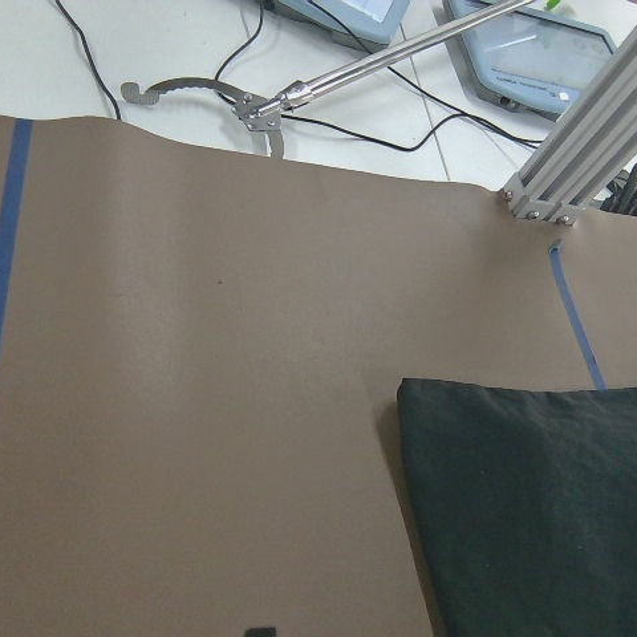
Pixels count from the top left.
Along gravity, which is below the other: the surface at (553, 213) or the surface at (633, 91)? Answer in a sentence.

Of the surface at (553, 213) and the surface at (633, 91), the surface at (553, 213) is lower.

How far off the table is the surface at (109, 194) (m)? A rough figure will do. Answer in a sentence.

Relative to the table, the height of the surface at (109, 194) is 0.00 meters.

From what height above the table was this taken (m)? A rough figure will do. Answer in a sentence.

The lens's height over the table is 0.32 meters.

